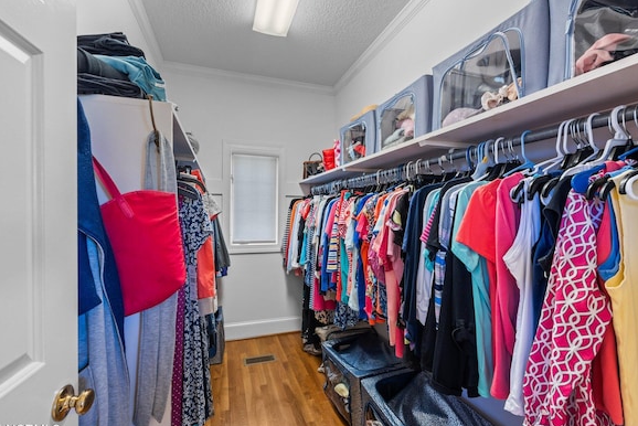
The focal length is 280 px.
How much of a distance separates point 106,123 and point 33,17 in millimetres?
414

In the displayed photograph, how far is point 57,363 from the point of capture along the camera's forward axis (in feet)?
1.77

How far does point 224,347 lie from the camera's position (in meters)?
2.62

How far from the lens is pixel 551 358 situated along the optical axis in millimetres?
621

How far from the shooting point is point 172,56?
100 inches

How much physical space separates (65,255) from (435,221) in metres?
1.05

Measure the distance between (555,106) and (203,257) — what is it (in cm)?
152

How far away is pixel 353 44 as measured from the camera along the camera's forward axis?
240 cm

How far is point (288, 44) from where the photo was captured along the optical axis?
2381 millimetres

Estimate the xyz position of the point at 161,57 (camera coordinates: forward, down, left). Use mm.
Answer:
(2535, -1430, 1455)

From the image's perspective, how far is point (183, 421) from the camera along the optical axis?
3.94ft

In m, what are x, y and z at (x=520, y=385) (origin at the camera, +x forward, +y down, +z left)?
(0.71, 0.44, -0.52)

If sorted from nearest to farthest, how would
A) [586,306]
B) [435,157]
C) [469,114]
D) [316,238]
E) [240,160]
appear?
[586,306] < [469,114] < [435,157] < [316,238] < [240,160]

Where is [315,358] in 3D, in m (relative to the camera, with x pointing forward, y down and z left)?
(2.54, 1.35, 0.04)

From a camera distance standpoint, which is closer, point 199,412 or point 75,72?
point 75,72

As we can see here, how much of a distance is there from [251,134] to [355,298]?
83.6 inches

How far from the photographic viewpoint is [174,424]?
41.9 inches

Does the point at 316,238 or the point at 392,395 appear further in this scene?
the point at 316,238

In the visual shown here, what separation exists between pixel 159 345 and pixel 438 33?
220 cm

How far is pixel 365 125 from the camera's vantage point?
1.95 metres

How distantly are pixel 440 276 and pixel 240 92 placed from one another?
2.73 m

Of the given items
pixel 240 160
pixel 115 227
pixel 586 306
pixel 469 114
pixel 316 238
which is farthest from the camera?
pixel 240 160

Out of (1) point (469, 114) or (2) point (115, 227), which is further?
(1) point (469, 114)
